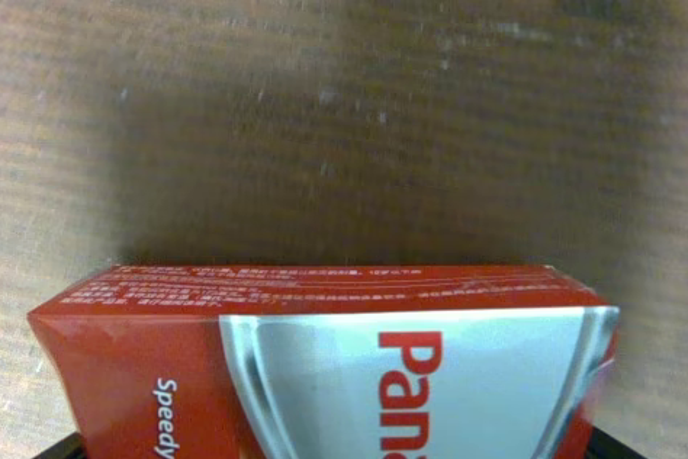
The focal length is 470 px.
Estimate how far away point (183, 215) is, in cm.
10.1
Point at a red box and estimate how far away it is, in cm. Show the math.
Position in the image: (321, 394)
Edges: (68, 394), (597, 394)
Size in pixels = 597 - 68 = 529 px
True size ~ 7.6 cm
Distance = focal length * true size / size in pixels = 470 * 7.6 / 529 = 6.8 cm
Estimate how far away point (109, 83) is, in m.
0.10
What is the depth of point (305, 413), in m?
0.07
